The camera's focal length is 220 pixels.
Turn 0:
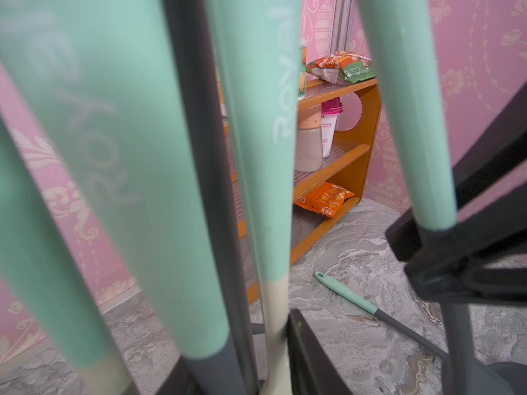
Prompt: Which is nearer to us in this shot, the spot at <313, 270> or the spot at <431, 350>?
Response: The nearer one is the spot at <431, 350>.

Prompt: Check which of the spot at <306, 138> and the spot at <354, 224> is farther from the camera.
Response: The spot at <354, 224> is further away.

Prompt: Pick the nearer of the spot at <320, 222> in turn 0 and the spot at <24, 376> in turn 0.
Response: The nearer one is the spot at <24, 376> in turn 0.

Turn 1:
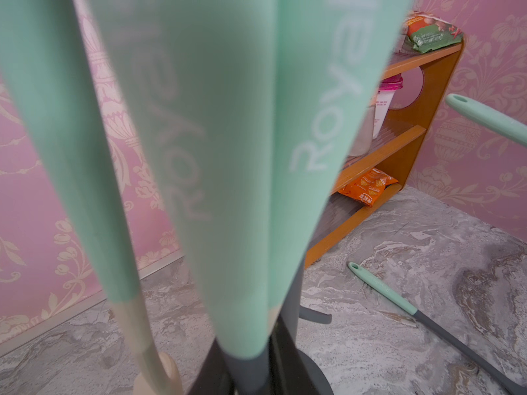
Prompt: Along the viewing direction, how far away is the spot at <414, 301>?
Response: About 36.7 centimeters.

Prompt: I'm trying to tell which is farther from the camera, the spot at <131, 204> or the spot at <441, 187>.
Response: The spot at <441, 187> is further away.

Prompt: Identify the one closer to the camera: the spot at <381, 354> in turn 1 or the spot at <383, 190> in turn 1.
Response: The spot at <381, 354> in turn 1 is closer to the camera.

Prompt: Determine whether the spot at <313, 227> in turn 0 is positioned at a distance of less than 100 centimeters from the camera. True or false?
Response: true

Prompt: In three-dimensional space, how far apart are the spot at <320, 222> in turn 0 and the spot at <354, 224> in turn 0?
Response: ~8.1 centimeters

